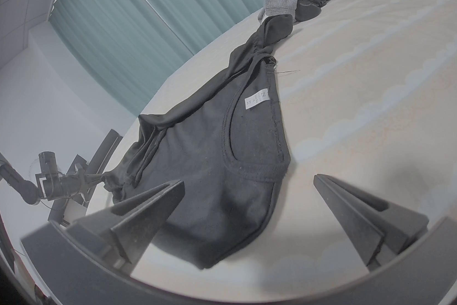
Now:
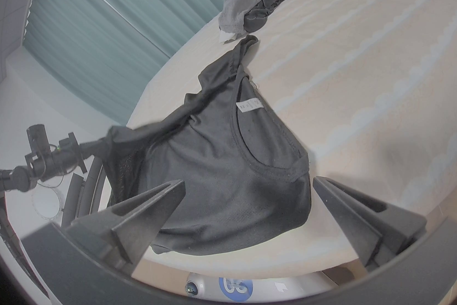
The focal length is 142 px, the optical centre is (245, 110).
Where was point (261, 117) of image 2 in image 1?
moved
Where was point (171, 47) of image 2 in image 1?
[196, 44]
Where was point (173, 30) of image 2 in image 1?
[201, 27]
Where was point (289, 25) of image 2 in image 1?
[357, 12]
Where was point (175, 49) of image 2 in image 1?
[199, 45]
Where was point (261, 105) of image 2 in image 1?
moved
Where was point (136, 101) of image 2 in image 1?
[153, 94]
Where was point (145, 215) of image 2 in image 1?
on the gripper
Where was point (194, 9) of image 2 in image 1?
[225, 8]
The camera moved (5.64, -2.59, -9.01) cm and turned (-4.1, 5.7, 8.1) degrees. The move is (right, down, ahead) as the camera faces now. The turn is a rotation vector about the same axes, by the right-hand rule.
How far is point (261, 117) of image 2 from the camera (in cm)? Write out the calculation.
Match in image 1: it moved, so can't triangulate
Depth ≈ 17.4 cm
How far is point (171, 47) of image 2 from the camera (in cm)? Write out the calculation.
Match in image 1: (196, 44)
Lens distortion: too large to triangulate
Depth ≈ 144.1 cm
